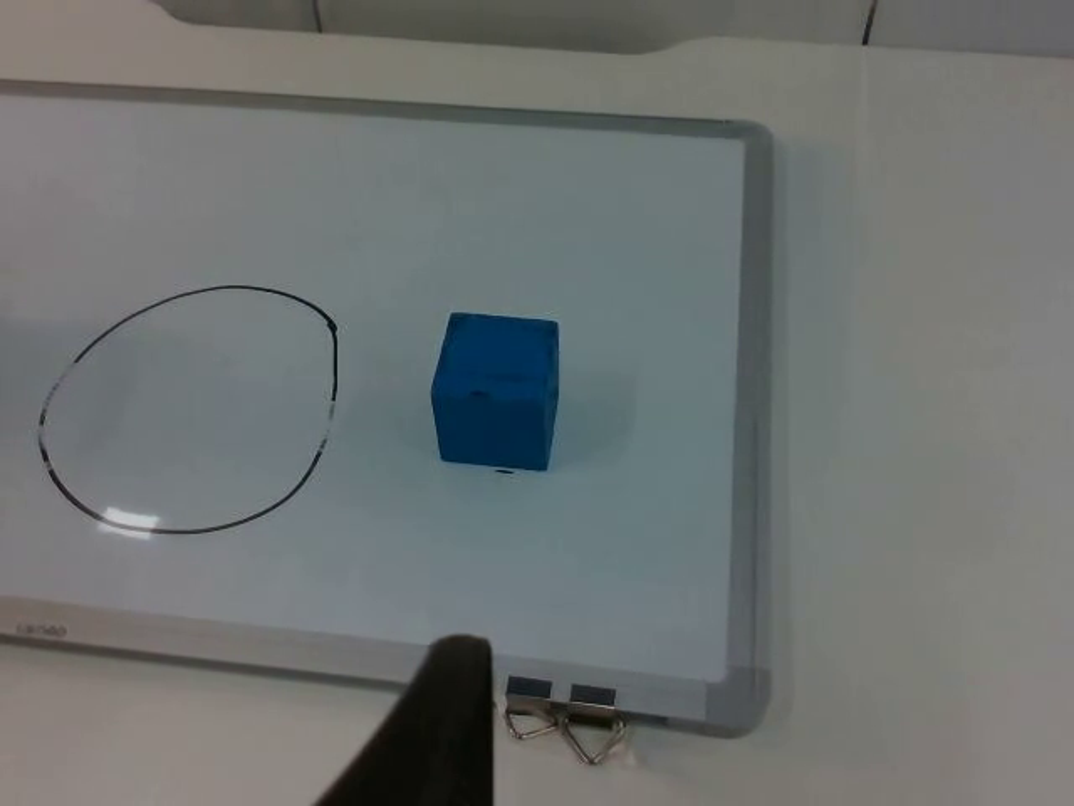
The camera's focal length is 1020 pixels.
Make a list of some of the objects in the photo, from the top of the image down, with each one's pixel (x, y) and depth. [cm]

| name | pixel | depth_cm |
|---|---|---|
| whiteboard | [222, 324] | 53.4 |
| blue cube | [495, 385] | 43.2 |
| metal binder clip | [524, 696] | 39.4 |
| metal binder clip | [589, 706] | 39.0 |

